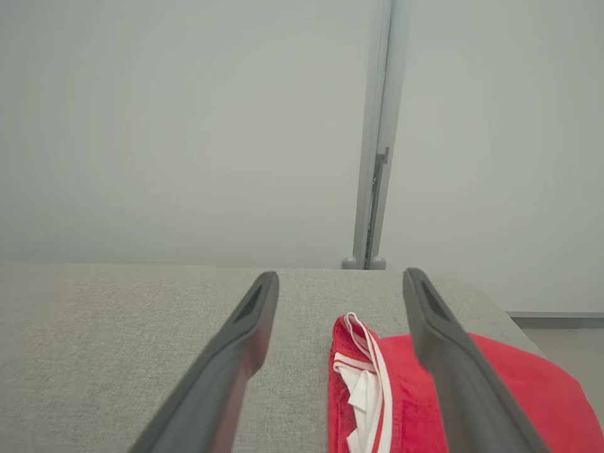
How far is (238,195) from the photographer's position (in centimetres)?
69.8

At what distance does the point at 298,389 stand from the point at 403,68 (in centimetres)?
59.0

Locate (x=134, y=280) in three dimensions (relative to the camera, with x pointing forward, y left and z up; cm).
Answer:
(42.3, 21.5, -7.0)

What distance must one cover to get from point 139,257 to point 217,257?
17.6cm

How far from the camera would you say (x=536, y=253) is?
2.379 feet

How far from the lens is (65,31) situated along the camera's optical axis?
564 mm

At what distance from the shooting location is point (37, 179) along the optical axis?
2.226 feet

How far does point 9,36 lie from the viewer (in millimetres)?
564

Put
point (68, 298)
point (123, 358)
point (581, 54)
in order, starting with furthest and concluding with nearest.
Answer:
point (581, 54) > point (68, 298) > point (123, 358)

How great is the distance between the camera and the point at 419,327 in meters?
0.083

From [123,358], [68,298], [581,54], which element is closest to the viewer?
[123,358]

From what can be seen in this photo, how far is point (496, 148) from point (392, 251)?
1.075ft

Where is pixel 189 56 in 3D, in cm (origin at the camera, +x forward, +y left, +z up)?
(58.4, 20.3, 31.0)

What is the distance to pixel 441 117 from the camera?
2.032ft

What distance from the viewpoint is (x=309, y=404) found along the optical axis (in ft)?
0.824

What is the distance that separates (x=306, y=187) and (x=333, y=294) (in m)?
0.345

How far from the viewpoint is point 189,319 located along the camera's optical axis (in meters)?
0.342

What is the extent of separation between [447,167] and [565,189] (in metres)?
0.296

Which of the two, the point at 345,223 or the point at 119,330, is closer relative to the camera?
the point at 119,330

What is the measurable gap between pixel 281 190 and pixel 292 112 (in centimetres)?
16.6

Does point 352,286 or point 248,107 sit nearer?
point 352,286

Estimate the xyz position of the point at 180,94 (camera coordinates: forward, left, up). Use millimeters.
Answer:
(611, 229, 251)

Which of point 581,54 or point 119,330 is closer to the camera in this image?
point 119,330
